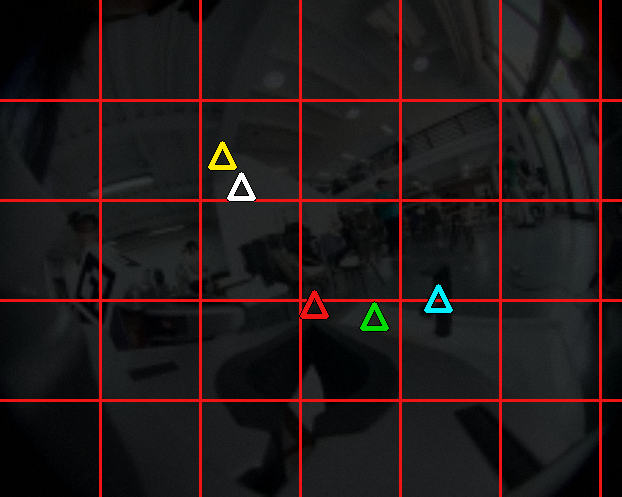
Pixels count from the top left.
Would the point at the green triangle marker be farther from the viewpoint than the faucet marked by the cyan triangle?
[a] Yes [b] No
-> a
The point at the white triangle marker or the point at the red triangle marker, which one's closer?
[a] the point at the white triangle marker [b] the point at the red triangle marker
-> b
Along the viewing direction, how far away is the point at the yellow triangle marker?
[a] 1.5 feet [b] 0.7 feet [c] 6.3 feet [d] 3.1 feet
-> c
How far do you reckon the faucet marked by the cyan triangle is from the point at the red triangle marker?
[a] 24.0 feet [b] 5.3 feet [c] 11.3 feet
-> b
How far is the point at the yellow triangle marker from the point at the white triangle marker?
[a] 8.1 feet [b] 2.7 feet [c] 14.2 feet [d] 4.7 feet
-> d
